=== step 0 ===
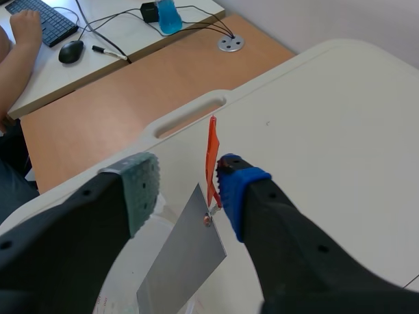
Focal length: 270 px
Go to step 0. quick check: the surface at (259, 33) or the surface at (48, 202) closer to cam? surface at (48, 202)
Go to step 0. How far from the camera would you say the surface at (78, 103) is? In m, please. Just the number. 0.707
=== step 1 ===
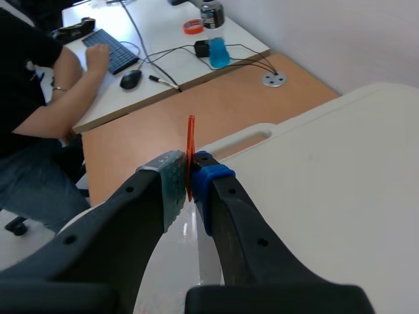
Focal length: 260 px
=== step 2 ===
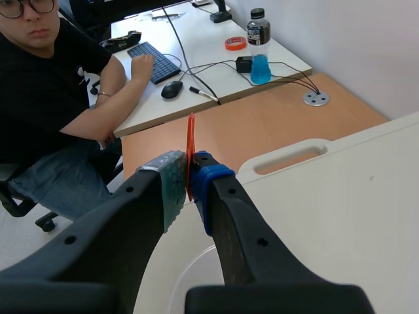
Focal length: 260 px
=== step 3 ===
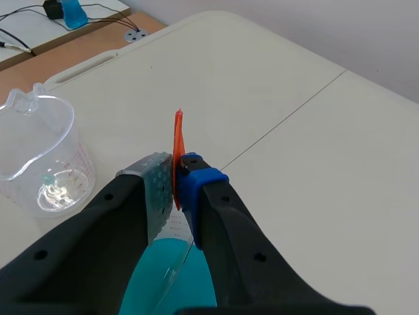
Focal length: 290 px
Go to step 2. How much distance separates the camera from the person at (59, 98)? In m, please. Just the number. 0.739
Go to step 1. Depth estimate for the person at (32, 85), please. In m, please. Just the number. 0.865
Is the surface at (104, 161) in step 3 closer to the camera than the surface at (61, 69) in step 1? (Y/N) Y
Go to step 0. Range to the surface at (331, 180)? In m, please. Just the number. 0.267
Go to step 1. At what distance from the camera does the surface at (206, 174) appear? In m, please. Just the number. 0.102
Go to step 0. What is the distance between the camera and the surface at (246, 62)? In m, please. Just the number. 0.708
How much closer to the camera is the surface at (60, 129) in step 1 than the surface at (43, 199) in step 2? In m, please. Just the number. 0.142
